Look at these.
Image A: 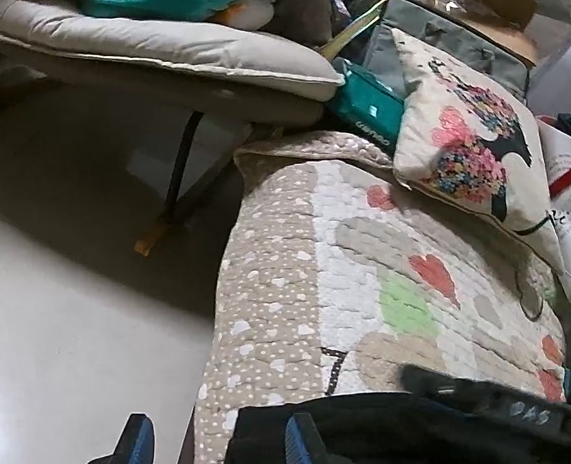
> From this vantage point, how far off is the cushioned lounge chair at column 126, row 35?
About 17.0 inches.
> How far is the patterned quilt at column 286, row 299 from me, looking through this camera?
About 14.4 inches.
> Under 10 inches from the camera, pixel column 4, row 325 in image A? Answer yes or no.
No.
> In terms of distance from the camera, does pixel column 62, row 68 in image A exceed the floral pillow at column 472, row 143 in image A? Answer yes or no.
No.
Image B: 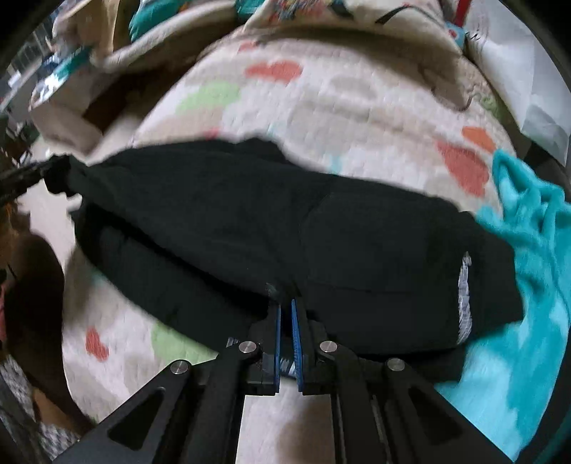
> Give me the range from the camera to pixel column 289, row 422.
About 5.6 inches.
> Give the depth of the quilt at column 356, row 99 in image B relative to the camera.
About 9.5 inches.
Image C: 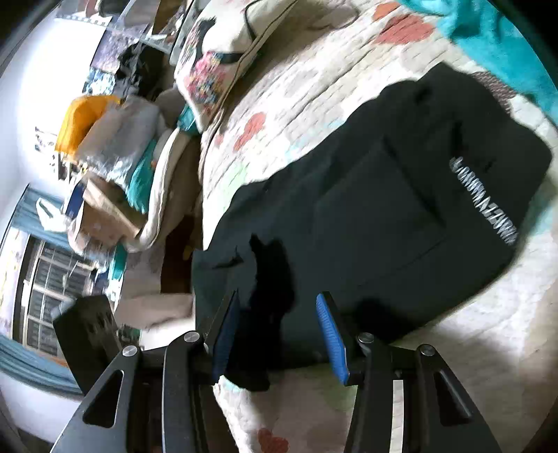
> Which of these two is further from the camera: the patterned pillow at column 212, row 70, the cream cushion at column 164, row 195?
The cream cushion.
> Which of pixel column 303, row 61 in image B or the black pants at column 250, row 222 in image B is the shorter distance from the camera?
The black pants at column 250, row 222 in image B.
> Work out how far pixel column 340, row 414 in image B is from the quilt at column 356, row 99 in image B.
About 12.9 inches.
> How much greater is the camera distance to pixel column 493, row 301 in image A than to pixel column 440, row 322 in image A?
About 5.1 inches.
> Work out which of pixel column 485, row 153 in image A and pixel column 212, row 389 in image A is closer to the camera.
Pixel column 212, row 389 in image A.
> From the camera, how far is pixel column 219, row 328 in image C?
About 3.4 inches.
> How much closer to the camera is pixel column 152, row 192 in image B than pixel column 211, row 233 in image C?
8.0 inches.
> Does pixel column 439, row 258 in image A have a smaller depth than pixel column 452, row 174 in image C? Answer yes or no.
No.
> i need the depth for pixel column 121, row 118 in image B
About 30.8 inches.
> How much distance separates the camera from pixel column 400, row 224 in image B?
About 6.1 inches.
